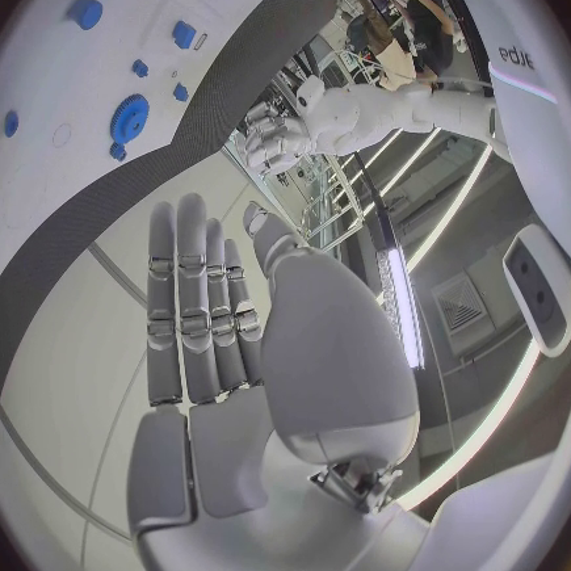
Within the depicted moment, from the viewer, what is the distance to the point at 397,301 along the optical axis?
21.02 inches

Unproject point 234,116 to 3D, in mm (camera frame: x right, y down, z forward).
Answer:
(-168, -453, 469)

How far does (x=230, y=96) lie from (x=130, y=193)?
0.314m

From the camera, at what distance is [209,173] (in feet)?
3.721

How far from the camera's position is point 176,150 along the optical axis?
1.104 feet

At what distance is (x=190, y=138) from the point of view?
356 mm

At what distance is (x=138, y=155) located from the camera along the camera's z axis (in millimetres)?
219

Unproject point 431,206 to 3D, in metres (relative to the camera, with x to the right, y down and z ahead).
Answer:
(2.282, -0.963, 2.108)

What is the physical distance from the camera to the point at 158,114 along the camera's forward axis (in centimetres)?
18.6

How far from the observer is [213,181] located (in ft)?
3.799

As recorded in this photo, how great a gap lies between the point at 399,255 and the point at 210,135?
28.34 inches

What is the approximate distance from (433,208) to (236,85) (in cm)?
301.6

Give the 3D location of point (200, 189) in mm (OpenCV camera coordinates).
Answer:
(-605, -545, 1095)

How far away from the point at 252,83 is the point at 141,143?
1.157 ft

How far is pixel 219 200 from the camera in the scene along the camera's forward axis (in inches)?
47.12

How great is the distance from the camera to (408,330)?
48.5 cm
